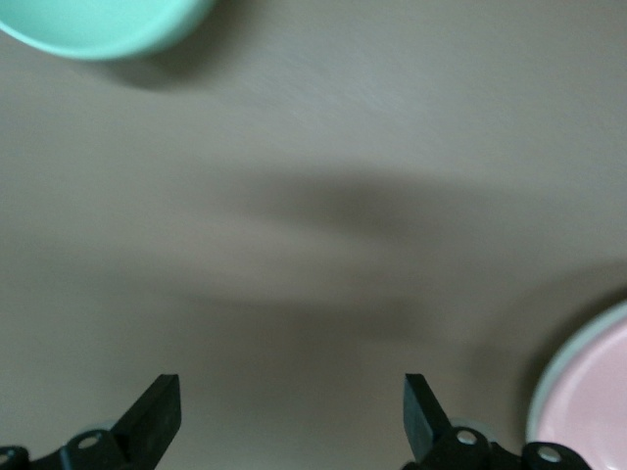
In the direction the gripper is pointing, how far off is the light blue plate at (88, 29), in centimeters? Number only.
5.1
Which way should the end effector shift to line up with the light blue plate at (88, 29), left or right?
left
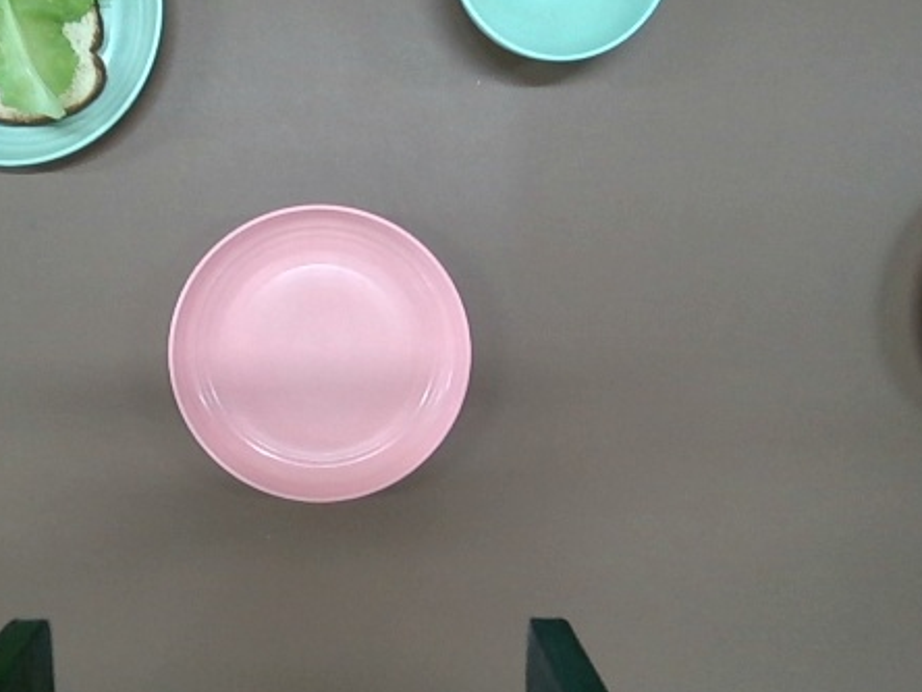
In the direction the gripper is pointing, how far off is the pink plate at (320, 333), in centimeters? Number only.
39.0
